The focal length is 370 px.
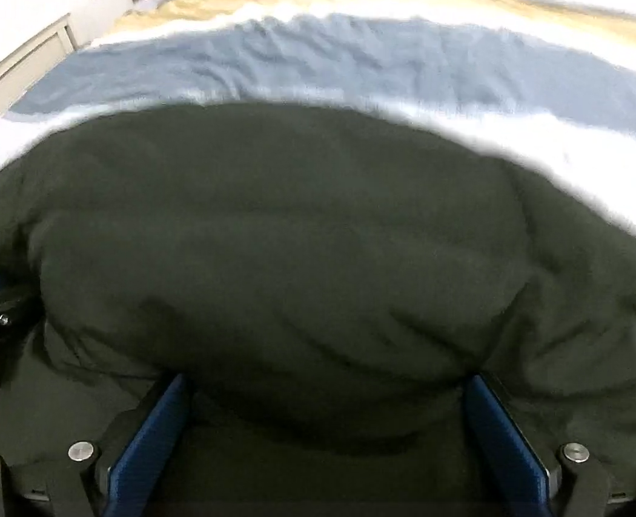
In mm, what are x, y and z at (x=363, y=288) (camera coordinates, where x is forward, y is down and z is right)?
(98, 8, 12)

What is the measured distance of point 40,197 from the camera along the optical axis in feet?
0.370

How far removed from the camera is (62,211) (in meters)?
0.112

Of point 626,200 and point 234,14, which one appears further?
point 234,14

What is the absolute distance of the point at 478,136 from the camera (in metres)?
0.309

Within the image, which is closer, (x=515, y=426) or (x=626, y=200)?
(x=515, y=426)

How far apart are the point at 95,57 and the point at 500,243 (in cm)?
92.0

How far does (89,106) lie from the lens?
0.490 m

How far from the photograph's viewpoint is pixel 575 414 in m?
0.093

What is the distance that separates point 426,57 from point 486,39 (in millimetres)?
144

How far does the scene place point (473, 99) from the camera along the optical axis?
1.147 feet

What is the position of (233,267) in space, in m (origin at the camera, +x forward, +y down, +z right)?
(0.100, 0.002, -0.023)

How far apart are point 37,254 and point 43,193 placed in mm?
23

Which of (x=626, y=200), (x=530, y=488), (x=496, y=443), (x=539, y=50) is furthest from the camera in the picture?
(x=539, y=50)

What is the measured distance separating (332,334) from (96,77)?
0.751m

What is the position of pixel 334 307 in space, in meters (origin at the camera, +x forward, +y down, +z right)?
(0.097, 0.013, 0.004)

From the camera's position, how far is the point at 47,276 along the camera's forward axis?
0.364 ft

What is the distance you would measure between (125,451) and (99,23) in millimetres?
1856

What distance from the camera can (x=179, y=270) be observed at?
0.329 ft

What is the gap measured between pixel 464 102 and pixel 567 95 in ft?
0.494

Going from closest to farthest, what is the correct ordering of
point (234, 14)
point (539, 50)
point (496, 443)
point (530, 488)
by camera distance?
point (530, 488)
point (496, 443)
point (539, 50)
point (234, 14)

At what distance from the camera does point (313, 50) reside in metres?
0.468

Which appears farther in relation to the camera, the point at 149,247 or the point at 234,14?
the point at 234,14
